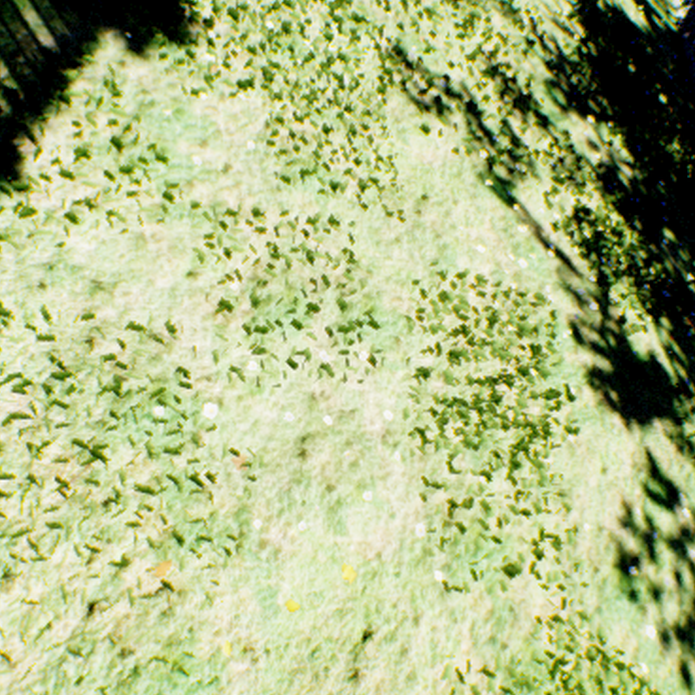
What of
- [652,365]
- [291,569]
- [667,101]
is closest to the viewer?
[291,569]

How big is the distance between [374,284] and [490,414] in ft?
4.73

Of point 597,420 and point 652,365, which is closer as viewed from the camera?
point 597,420

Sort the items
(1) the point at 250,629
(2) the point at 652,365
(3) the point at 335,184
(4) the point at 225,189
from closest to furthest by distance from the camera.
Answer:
(1) the point at 250,629 → (4) the point at 225,189 → (3) the point at 335,184 → (2) the point at 652,365

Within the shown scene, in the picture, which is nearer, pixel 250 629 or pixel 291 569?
pixel 250 629

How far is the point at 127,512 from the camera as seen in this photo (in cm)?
326

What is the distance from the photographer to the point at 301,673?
11.0 feet

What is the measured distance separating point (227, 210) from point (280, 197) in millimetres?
578

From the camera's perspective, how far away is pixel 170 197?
4.33 meters

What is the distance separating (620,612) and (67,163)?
5.37 m

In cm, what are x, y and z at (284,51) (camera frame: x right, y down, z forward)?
(-61, -275, 580)

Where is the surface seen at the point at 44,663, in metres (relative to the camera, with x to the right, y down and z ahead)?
(-1.46, 1.52, 2.75)

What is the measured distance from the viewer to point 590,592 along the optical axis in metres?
4.81

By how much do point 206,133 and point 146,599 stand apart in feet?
11.5

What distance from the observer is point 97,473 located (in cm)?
327

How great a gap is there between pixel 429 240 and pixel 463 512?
253 cm

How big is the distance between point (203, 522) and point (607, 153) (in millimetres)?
7597

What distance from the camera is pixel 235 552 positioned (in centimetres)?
347

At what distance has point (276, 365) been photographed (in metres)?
4.22

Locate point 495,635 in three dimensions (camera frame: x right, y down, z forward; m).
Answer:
(1.02, 2.01, 4.17)

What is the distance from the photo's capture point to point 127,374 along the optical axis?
3585 mm

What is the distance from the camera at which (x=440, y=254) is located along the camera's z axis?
5717 millimetres
